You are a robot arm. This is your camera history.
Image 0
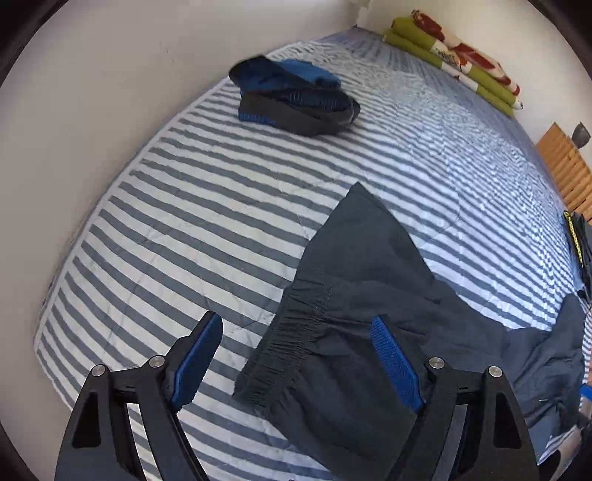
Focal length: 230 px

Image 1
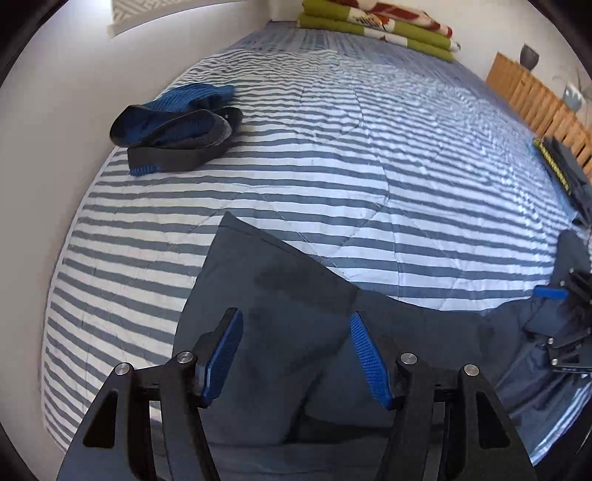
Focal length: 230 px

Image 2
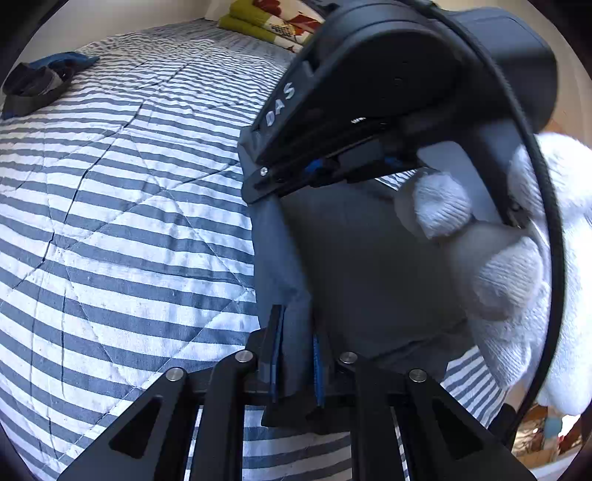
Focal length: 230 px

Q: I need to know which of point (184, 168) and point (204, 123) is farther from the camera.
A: point (204, 123)
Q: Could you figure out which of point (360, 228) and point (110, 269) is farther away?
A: point (360, 228)
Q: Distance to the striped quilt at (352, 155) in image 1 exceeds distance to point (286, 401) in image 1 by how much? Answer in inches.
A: 3.8in
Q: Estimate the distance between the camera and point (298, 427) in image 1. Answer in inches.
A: 4.8in
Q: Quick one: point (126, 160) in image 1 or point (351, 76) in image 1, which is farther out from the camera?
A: point (351, 76) in image 1
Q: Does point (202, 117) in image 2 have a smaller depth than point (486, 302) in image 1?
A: no
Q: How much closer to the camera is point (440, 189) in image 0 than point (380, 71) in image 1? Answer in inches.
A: 4.4in
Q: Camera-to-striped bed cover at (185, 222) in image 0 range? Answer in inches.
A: 7.8in
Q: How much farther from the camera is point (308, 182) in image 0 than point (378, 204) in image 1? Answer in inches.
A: 1.2in
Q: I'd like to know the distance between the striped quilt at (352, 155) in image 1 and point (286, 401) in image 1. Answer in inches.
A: 9.4in
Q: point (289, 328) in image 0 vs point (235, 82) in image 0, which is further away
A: point (235, 82) in image 0
